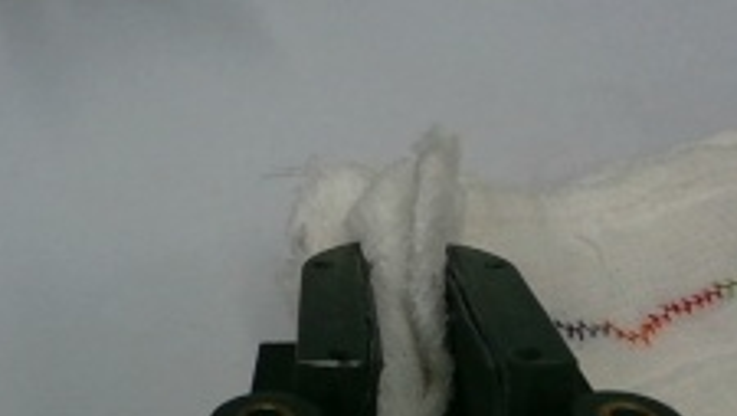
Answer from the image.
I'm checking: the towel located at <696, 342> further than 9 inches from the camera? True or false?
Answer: false
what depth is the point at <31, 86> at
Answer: approx. 8 inches
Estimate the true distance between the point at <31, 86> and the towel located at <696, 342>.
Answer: approx. 7 inches
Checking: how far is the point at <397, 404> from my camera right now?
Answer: approx. 3 inches
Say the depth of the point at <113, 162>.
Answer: approx. 7 inches
